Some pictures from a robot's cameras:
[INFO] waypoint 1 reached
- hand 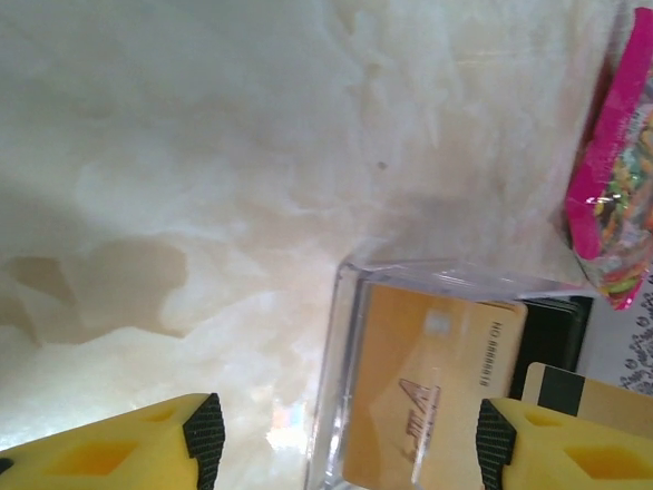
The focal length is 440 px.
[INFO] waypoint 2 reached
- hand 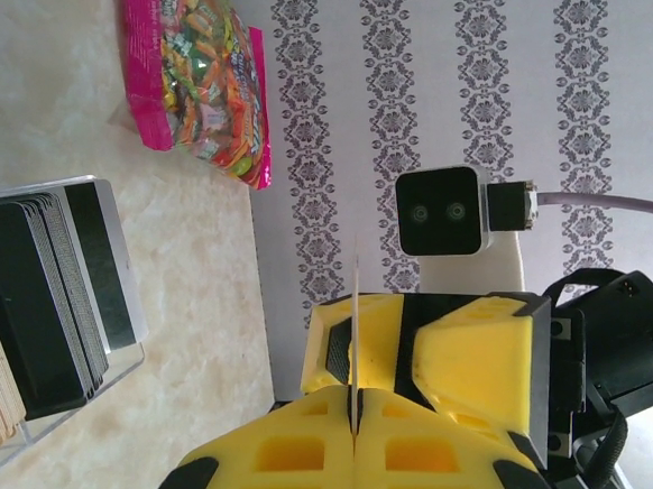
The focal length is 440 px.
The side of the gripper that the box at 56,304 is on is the left.
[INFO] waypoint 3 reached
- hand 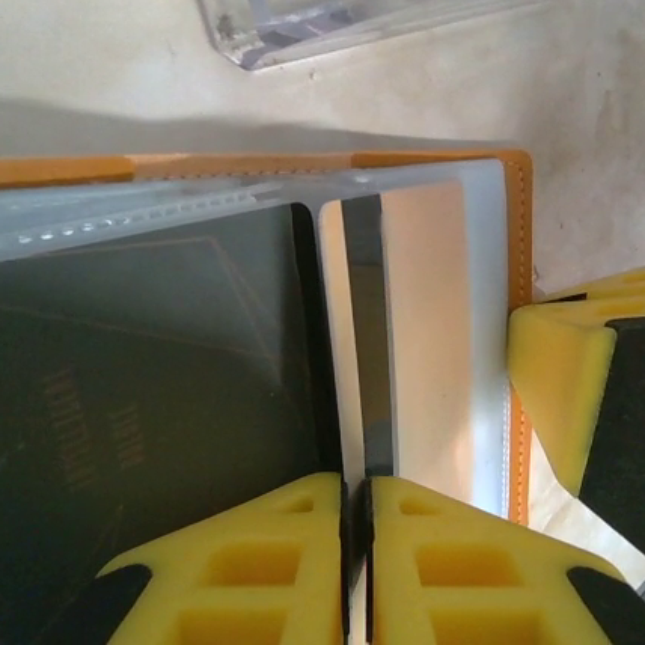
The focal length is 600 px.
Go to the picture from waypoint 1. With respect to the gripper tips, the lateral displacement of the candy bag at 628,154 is 22.9 cm right.
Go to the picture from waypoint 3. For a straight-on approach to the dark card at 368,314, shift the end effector 0.1 cm right and 2.5 cm up.
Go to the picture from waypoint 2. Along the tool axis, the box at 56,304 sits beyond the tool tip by 8.0 cm.
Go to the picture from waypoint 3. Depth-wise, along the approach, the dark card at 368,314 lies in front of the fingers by 1.7 cm.
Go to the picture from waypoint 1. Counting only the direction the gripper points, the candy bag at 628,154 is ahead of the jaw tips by 29.2 cm.
